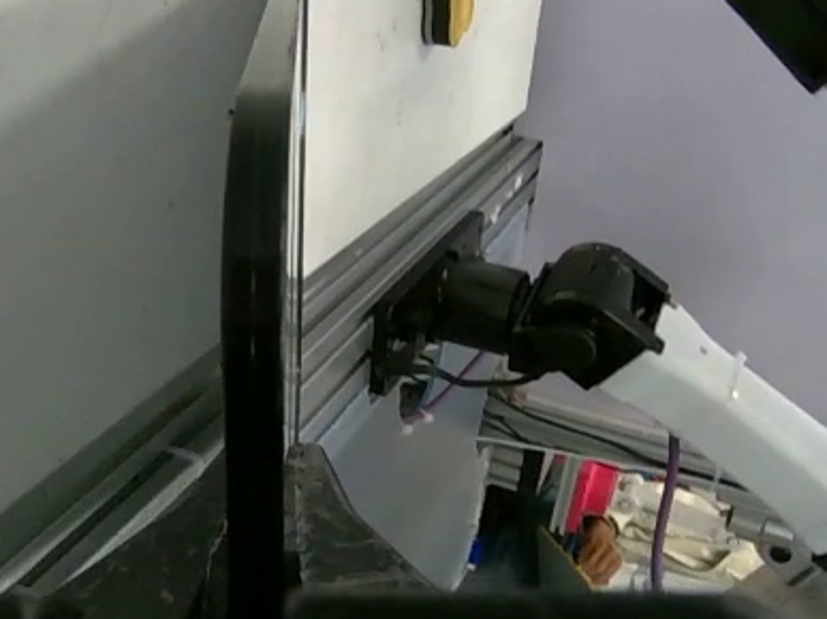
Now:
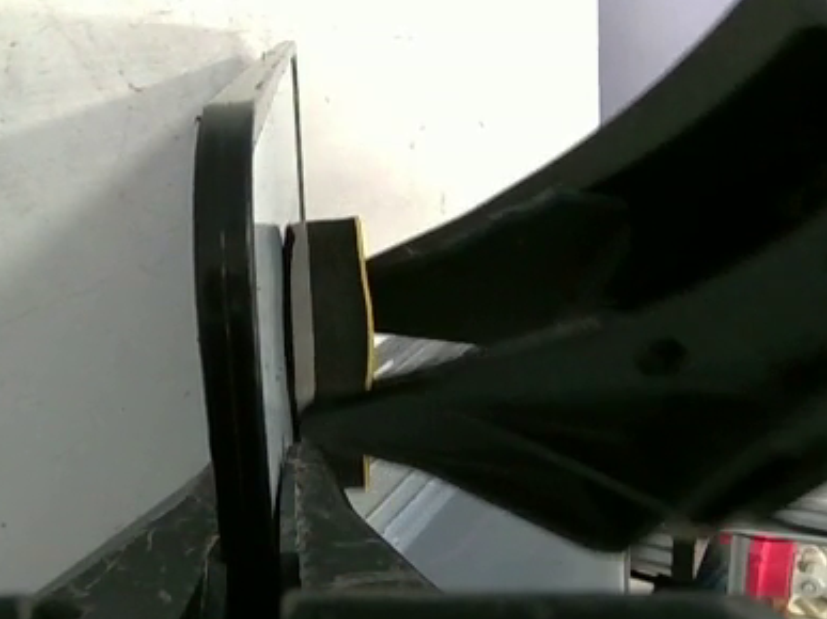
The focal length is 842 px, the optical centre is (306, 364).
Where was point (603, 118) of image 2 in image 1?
[538, 42]
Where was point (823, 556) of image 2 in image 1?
[640, 477]
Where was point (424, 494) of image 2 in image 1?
[347, 413]
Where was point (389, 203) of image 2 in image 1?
[354, 109]
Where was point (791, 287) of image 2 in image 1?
out of view
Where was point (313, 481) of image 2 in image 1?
on the gripper
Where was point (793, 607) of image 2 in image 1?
[607, 523]
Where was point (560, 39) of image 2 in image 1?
out of view
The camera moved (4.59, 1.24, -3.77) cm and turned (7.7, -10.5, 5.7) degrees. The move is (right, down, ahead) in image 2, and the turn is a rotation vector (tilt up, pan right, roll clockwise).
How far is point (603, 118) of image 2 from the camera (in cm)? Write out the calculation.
Same point in image 1: (538, 42)
Lens distortion: small
Corrected for the turn = (538, 42) rotated by (-7.7, 10.5, -5.7) degrees = (671, 120)
Shift in x = 671 - 603 = 68 px
Pixels from centre = 671 - 306 = 365 px
Depth = (focal length * move right - pixels from centre * move ahead) / shift = (842 * 4.59 - 365 * (-3.77)) / 68 = (3864.78 - (-1376.05)) / 68 = 5240.83 / 68 = 77.1 cm
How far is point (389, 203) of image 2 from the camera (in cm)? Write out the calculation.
Same point in image 1: (354, 109)
Lens distortion: small
Corrected for the turn = (354, 109) rotated by (-7.7, 10.5, -5.7) degrees = (488, 213)
Shift in x = 488 - 389 = 99 px
Pixels from centre = 488 - 306 = 182 px
Depth = (focal length * move right - pixels from centre * move ahead) / shift = (842 * 4.59 - 182 * (-3.77)) / 99 = (3864.78 - (-686.14)) / 99 = 4550.92 / 99 = 46.0 cm
